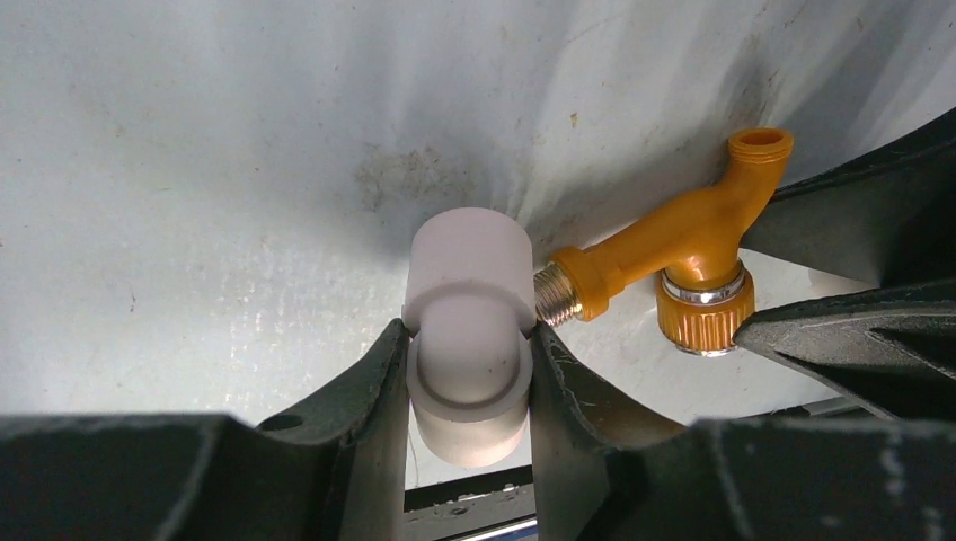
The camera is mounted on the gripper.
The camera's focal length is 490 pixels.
If this photo were turned upside down, would the orange faucet show up to the left or right of the white fitting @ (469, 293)?
=> Left
After a horizontal flip of the picture, would the orange faucet sit further to the right or left than the white fitting?
=> Left
